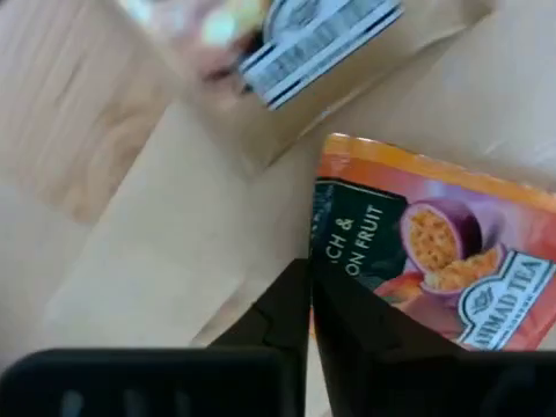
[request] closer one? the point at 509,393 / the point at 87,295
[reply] the point at 509,393
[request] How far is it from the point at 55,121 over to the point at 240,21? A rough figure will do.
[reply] 5 cm
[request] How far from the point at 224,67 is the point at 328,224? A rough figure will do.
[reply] 4 cm
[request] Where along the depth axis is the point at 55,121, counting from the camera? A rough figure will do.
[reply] 9 cm
